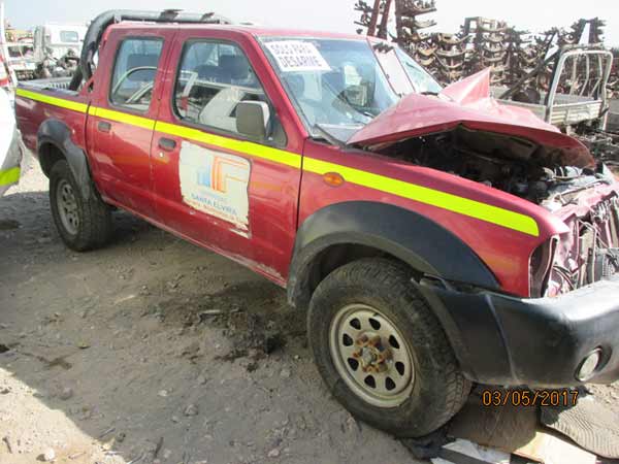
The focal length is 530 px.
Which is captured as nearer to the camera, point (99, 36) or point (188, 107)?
point (188, 107)

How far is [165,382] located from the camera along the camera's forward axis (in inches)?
117

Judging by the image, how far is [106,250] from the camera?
4.80m

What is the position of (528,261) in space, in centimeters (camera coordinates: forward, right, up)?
(203, 83, -11)

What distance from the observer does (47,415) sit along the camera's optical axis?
107 inches

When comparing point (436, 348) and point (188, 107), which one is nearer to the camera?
point (436, 348)

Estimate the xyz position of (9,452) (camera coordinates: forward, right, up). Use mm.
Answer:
(2484, -1398, -1027)

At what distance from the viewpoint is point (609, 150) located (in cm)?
817

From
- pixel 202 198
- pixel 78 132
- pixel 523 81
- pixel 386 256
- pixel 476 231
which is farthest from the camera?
pixel 523 81

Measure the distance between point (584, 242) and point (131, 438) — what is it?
2351 millimetres

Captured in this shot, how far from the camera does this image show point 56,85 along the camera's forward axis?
5.26 m

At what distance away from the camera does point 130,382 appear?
2.98 metres

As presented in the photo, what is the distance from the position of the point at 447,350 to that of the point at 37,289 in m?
3.22

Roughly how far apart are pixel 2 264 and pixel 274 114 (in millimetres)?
3092

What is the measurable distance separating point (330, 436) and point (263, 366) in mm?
671

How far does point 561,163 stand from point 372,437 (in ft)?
5.63

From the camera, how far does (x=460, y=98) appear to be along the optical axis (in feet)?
9.79

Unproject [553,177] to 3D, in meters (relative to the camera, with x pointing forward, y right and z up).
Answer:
(2.81, 1.29, 0.29)

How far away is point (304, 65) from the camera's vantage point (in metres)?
2.99

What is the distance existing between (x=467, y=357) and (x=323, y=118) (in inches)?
56.2

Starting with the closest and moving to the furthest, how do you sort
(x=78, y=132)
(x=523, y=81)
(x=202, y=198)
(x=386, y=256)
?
(x=386, y=256) → (x=202, y=198) → (x=78, y=132) → (x=523, y=81)

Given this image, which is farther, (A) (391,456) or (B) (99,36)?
(B) (99,36)

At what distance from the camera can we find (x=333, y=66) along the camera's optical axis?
3127 mm
